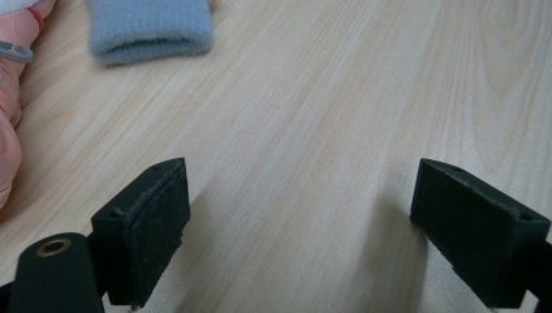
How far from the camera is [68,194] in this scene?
10.7 cm

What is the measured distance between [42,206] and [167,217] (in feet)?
0.22

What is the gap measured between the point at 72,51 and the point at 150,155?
0.08 m

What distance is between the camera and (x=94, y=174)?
11.1 cm

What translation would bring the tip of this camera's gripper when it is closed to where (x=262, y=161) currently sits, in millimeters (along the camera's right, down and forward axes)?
(-15, -6, 1)

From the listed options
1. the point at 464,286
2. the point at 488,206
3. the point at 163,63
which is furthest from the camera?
the point at 163,63

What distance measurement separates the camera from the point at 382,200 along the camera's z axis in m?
0.11

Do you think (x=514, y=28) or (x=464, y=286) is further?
(x=514, y=28)

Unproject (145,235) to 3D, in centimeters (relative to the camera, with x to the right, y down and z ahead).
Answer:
(-3.0, 1.8, 6.4)

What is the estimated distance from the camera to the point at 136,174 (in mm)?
111

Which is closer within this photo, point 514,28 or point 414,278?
point 414,278

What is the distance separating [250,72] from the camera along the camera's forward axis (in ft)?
0.45

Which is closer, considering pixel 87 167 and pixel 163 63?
pixel 87 167

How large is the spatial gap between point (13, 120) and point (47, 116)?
0.01 meters

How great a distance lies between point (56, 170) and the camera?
112 mm

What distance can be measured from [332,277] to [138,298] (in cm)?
5.9

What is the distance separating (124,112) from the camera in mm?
125

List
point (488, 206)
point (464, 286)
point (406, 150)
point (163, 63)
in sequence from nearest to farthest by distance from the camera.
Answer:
point (488, 206)
point (464, 286)
point (406, 150)
point (163, 63)

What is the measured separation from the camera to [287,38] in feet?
0.48

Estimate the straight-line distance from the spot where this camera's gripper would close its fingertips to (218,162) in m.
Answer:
0.03

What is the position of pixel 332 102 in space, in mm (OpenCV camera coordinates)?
(25, -25, 128)

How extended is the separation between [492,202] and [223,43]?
0.432 ft

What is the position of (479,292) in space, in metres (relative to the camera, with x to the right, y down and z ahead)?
(0.049, 0.033, 0.067)

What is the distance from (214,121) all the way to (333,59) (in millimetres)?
67

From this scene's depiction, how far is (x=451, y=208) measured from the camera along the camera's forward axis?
0.247 feet

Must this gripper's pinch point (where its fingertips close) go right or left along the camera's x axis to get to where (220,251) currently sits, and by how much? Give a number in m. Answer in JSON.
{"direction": "left", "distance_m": 0.029}

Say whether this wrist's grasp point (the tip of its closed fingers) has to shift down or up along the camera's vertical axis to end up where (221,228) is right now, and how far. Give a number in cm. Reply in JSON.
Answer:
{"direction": "down", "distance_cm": 1.8}
